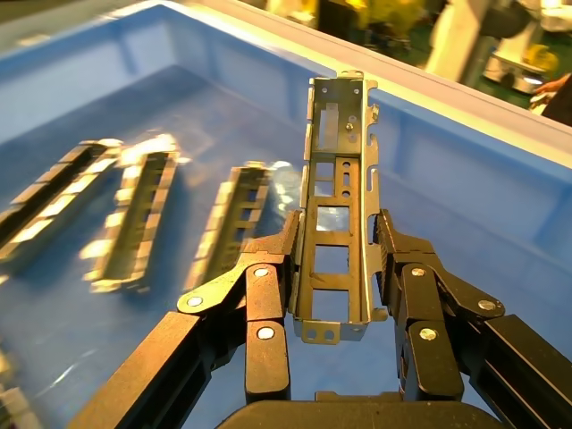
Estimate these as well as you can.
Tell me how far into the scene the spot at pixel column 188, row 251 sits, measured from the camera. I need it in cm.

Maybe 28.6 centimeters.

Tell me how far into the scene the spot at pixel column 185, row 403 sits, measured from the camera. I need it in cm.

Maybe 8.9 centimeters.

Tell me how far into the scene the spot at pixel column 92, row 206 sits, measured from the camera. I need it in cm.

Maybe 31.4 centimeters.

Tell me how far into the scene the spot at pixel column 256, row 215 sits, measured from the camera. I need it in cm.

Maybe 28.1 centimeters.

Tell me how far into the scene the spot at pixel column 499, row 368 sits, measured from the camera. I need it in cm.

Maybe 8.2 centimeters.

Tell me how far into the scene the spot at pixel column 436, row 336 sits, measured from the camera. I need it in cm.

Maybe 8.2 centimeters.

